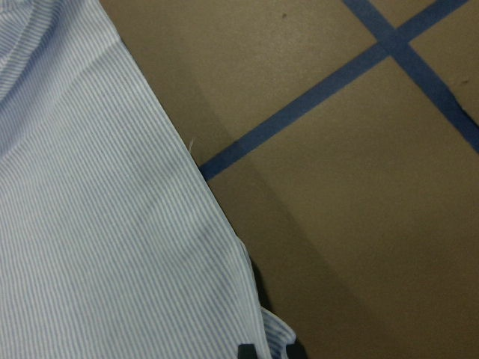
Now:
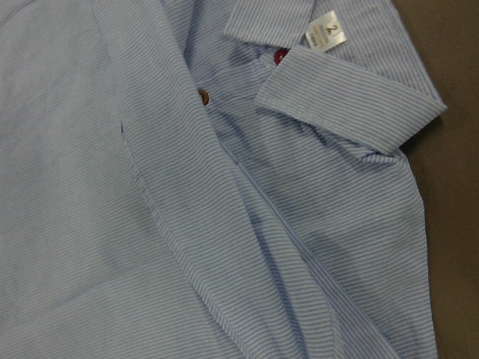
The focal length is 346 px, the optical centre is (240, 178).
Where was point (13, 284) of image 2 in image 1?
out of view
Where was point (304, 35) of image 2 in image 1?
out of view
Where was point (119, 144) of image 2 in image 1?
out of view
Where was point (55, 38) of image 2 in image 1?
out of view
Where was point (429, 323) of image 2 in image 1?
out of view
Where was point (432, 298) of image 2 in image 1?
out of view
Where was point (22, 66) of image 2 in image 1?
out of view
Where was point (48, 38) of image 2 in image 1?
out of view
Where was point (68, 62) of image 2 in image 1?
out of view
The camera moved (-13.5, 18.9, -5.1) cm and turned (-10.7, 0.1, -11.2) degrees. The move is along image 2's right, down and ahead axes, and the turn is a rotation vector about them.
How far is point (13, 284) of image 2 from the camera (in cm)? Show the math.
Match in image 1: out of view, so can't triangulate
Depth by eye ≈ 29.5 cm
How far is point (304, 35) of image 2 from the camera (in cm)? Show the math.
Match in image 1: out of view, so can't triangulate
Depth by eye ≈ 23.7 cm
